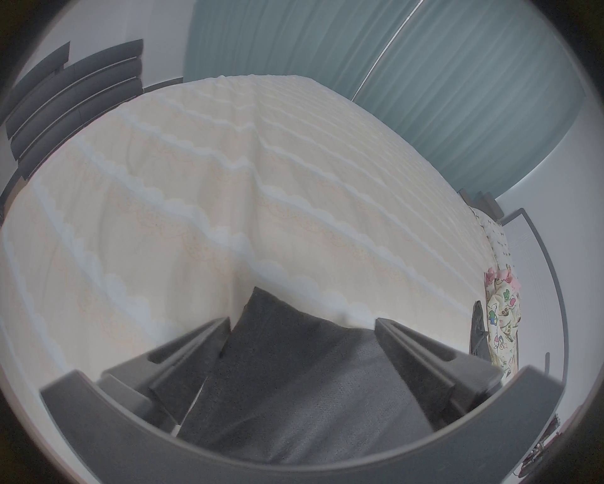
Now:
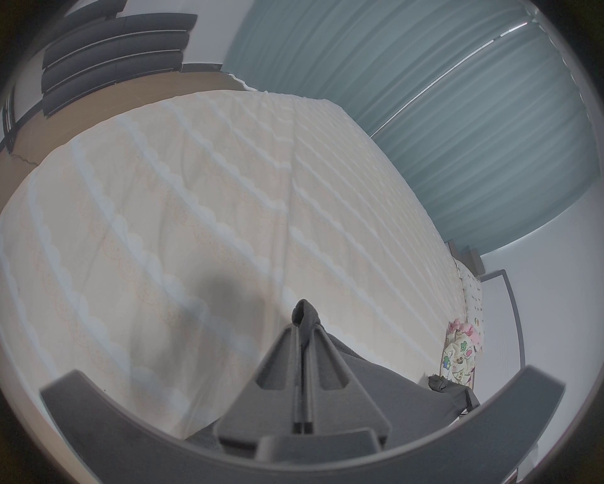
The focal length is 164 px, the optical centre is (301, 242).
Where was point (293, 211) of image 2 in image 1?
[266, 168]
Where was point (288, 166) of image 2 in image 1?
[254, 127]
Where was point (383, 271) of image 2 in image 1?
[403, 223]
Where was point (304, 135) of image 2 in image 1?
[270, 101]
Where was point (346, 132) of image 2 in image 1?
[321, 96]
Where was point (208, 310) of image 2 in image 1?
[158, 311]
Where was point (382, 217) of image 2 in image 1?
[384, 167]
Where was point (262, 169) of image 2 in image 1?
[220, 135]
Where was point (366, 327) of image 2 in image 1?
[400, 296]
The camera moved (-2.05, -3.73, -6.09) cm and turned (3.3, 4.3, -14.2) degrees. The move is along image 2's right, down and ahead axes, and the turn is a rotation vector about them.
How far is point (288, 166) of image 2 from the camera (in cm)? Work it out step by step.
In image 1: (254, 127)
Lens distortion: too large to triangulate
Depth ≈ 27.0 cm
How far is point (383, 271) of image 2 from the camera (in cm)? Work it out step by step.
In image 1: (403, 223)
Lens distortion: too large to triangulate
Depth ≈ 31.5 cm
